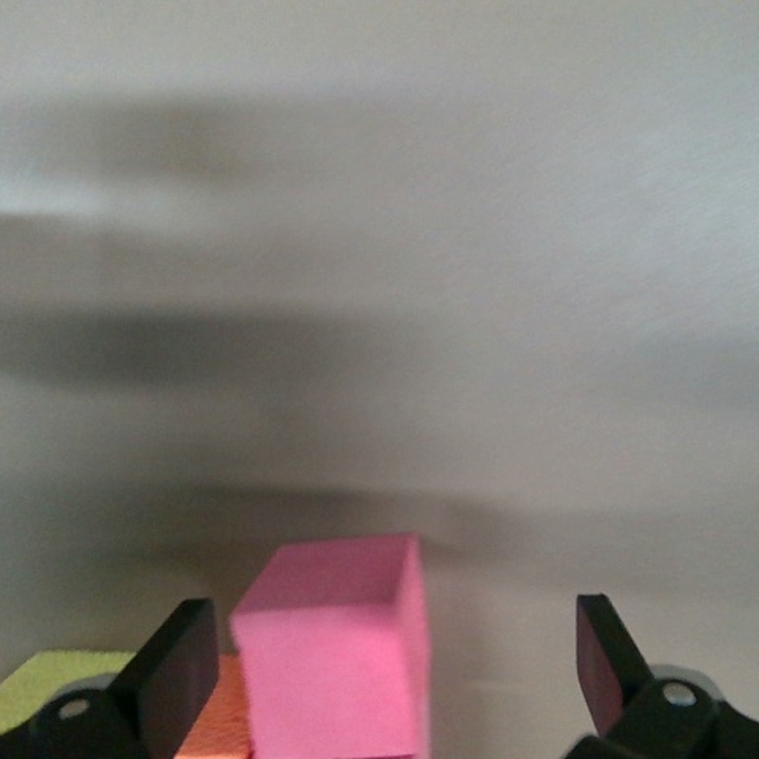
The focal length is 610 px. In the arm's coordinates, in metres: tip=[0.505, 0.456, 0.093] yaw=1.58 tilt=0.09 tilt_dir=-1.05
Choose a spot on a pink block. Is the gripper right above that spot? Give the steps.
Pink block: at (331, 623)
Where the gripper would land: (427, 488)
Gap right in the picture: about -0.024 m
Gap up in the picture: about -0.020 m
Picture right, in the arm's axes = (cos(yaw), sin(yaw)) = (cos(1.58), sin(1.58)) = (-0.009, 1.000)
Picture up, in the arm's axes = (-sin(yaw), cos(yaw)) = (-1.000, -0.009)
Move = gap right * picture right + gap up * picture up = -0.024 * (-0.009, 1.000) + (-0.020) * (-1.000, -0.009) = (0.020, -0.024) m
Target = tip + move = (0.505, 0.456) + (0.020, -0.024) = (0.525, 0.432) m
Distance to move = sqrt(0.020^2 + (-0.024)^2) = 0.031 m
Lined up (within 0.02 m)? 0.031 >= 0.02, so no
